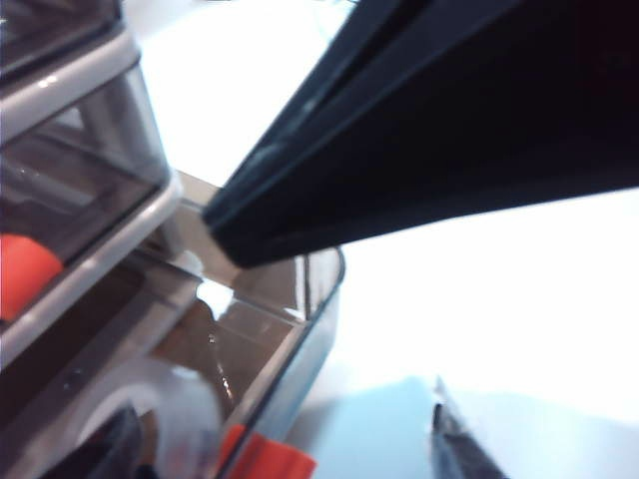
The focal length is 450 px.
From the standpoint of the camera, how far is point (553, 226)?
0.340 m

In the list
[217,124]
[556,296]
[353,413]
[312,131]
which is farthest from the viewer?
[217,124]

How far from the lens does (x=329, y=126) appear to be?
7.4cm

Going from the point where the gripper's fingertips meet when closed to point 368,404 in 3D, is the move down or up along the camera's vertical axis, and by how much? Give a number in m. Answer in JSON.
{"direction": "down", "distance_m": 0.052}

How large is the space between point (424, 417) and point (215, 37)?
500 millimetres

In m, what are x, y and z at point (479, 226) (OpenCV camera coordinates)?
(0.114, -0.011, 0.341)

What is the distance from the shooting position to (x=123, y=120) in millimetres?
131

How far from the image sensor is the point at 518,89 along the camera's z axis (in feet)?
0.274

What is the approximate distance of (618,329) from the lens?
0.280m

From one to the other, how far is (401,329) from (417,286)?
0.036m

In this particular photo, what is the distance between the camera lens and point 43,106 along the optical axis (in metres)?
0.098

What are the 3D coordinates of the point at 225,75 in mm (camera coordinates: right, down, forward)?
(-111, -180, 493)

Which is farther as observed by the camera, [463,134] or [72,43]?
[72,43]

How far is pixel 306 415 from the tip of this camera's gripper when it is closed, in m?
0.162

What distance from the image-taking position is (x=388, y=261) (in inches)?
12.50

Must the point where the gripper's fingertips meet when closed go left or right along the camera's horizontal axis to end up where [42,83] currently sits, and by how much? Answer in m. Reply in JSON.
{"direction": "left", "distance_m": 0.052}

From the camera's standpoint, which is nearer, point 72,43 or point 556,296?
point 72,43

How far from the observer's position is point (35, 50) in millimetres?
102

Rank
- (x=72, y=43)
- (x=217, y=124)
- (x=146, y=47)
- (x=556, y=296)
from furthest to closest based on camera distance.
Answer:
(x=146, y=47) > (x=217, y=124) > (x=556, y=296) > (x=72, y=43)

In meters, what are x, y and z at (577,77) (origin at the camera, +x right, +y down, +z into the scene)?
(0.045, -0.030, 0.082)

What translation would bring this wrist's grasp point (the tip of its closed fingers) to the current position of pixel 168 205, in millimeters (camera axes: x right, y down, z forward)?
(-44, -50, 57)

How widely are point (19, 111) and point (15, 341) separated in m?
0.057

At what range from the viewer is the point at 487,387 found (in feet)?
0.841

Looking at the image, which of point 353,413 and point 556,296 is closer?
point 353,413

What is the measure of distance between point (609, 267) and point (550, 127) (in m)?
0.276

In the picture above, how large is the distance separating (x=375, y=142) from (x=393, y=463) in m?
0.202
